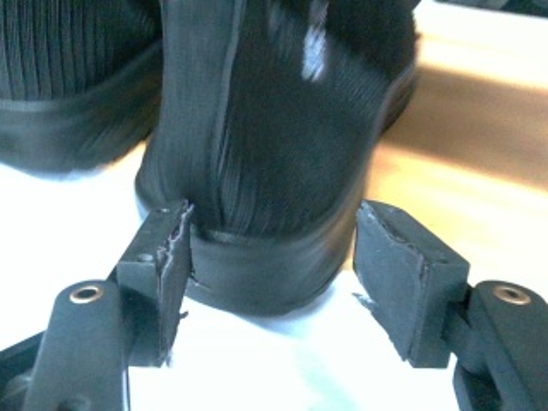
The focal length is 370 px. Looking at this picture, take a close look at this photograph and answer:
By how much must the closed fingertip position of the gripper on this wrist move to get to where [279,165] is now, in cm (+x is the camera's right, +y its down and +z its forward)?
(0.3, -2.1, 0.3)

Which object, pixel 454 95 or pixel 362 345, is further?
pixel 454 95

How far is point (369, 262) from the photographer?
9.4cm

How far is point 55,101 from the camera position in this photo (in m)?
0.161

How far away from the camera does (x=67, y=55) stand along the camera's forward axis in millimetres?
155

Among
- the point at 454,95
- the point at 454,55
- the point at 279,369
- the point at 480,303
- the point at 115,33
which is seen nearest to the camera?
the point at 480,303

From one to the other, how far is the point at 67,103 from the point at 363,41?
0.131 metres

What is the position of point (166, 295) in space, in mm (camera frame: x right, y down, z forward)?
(-22, 19, 75)

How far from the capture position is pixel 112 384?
46mm

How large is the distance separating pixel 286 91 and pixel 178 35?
0.036 m

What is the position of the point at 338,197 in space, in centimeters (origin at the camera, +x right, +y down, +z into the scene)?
(1.8, -0.2, 10.7)

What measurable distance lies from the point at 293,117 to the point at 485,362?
8.1cm

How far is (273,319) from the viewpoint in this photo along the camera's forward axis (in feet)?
0.487

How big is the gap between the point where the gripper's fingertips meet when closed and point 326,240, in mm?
17

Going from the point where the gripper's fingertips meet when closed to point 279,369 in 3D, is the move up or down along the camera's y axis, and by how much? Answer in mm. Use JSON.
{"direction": "down", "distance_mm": 52}

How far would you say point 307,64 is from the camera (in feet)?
0.377

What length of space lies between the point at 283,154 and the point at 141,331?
0.070 meters

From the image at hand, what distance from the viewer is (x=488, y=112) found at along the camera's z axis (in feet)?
0.739

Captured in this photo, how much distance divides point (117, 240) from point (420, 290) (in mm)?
138

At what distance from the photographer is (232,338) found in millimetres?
143

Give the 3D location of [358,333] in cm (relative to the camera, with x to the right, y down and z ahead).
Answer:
(3.2, 4.9, 14.7)

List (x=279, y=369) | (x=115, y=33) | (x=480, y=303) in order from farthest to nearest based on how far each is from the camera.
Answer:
(x=115, y=33) > (x=279, y=369) > (x=480, y=303)

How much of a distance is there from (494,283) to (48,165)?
0.191m

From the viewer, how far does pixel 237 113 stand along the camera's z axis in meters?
0.111

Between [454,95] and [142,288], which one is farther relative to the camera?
[454,95]

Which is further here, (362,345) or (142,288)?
(362,345)

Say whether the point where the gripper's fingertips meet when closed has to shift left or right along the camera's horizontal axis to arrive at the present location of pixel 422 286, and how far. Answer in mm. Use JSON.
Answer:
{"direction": "right", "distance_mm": 29}
